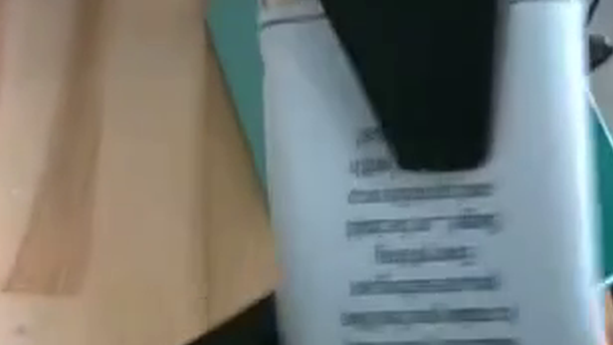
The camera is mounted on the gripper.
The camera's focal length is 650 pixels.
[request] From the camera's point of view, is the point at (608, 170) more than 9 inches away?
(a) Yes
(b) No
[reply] a
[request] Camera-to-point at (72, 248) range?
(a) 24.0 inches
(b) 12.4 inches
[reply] b
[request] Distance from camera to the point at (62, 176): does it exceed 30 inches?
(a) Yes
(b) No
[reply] b
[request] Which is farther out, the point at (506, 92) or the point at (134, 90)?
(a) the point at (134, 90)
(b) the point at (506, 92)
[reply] a
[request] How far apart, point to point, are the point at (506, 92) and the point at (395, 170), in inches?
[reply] 0.7 inches.
